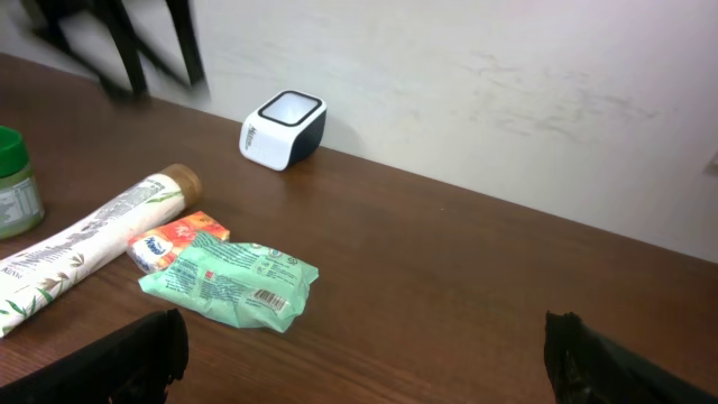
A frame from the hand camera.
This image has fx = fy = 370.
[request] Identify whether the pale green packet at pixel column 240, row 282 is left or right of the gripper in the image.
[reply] Left
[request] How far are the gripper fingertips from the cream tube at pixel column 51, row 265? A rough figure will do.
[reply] ~29 centimetres
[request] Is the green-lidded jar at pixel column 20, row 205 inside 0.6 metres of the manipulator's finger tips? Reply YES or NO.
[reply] YES
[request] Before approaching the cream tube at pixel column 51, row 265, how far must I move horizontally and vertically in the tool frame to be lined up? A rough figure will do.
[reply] 23 centimetres left, 9 centimetres down
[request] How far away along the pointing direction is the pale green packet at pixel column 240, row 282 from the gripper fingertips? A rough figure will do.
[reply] ~16 centimetres
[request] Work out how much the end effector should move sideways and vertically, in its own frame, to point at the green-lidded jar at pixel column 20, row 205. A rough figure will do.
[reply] 30 centimetres left, 7 centimetres down
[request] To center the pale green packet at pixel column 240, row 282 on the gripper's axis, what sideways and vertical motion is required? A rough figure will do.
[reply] 9 centimetres left, 11 centimetres down
